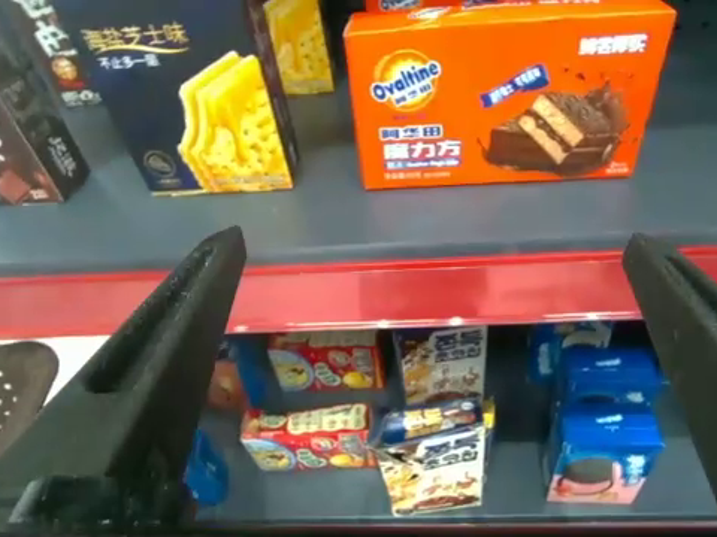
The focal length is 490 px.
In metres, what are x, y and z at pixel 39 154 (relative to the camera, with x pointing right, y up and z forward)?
(-0.208, 0.075, 0.335)

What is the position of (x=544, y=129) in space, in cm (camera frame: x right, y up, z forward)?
(11.0, 8.3, 28.1)

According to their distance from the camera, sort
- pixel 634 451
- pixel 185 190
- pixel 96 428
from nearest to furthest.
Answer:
pixel 96 428 → pixel 185 190 → pixel 634 451

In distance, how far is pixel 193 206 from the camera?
33.2cm

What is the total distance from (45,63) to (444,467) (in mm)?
536

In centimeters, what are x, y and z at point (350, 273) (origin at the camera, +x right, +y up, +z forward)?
(-0.4, -0.3, 27.7)

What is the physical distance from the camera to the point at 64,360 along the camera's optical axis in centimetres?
32.8

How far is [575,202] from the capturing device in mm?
283

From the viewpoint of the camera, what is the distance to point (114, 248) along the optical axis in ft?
1.00

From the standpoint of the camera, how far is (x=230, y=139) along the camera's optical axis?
12.36 inches

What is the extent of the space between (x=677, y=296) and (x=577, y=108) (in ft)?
0.68

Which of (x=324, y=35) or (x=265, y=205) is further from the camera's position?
(x=324, y=35)

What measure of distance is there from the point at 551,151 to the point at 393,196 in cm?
10.1

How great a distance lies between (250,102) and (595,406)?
437mm

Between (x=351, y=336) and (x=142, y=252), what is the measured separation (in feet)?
1.09

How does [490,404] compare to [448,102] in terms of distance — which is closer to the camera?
[448,102]

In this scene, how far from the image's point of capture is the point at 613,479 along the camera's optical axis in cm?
48.7

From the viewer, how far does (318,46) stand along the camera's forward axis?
0.42m

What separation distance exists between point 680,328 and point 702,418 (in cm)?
1.8

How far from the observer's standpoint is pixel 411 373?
57.1 cm

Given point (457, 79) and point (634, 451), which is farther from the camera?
point (634, 451)

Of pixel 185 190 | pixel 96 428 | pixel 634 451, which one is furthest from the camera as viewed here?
pixel 634 451

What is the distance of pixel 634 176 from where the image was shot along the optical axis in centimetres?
29.6
